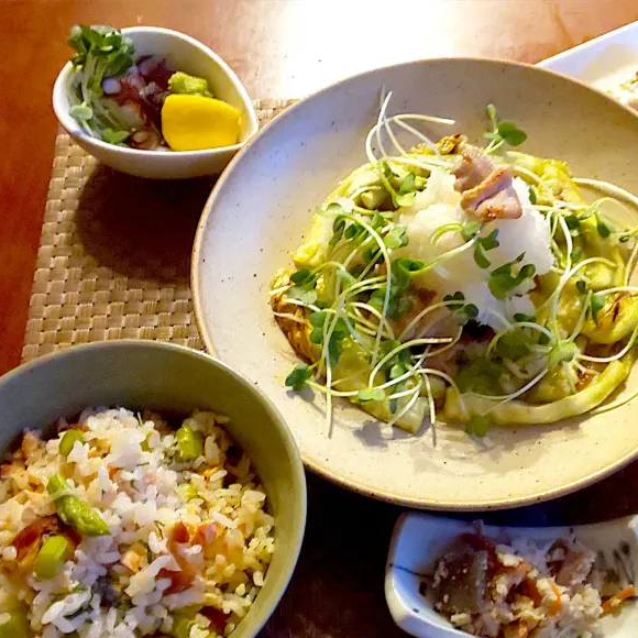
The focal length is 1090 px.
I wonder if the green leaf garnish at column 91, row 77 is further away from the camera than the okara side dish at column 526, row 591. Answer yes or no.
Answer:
yes
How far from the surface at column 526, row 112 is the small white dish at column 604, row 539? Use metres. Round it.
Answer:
about 0.23 m
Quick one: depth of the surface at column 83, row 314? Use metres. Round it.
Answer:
about 0.51 m
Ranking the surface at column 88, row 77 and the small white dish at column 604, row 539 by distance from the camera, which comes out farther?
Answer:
the surface at column 88, row 77
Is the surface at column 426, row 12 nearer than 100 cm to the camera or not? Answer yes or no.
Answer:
yes
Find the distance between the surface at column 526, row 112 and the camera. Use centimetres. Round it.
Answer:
about 54 cm
